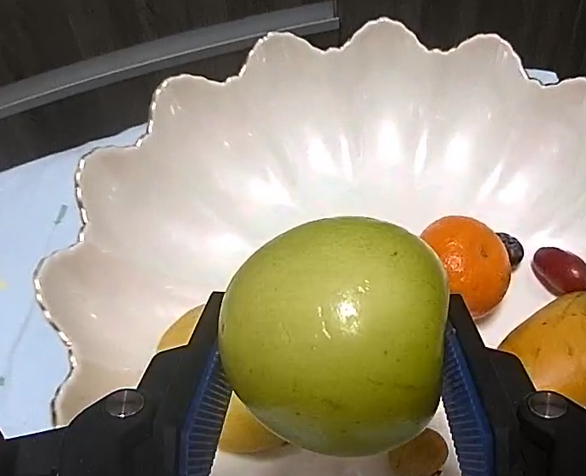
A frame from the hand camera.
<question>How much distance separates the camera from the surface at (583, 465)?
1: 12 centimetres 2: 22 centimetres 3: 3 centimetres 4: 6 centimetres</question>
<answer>4</answer>
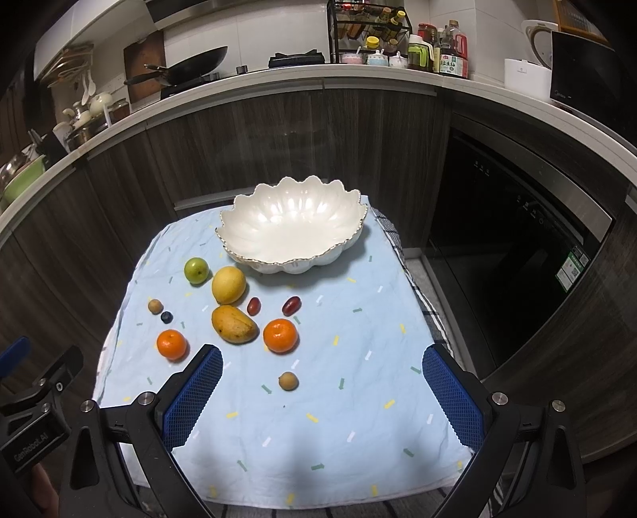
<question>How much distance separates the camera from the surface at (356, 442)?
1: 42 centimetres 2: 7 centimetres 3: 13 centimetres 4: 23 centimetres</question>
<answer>4</answer>
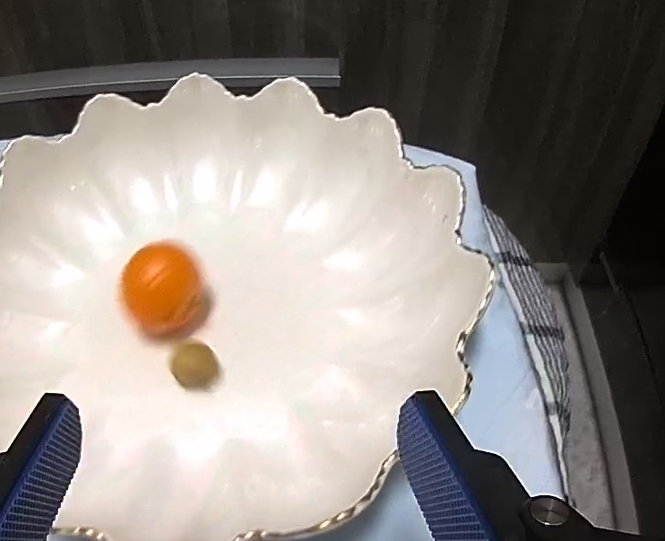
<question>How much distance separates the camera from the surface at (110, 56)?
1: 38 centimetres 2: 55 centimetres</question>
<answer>2</answer>
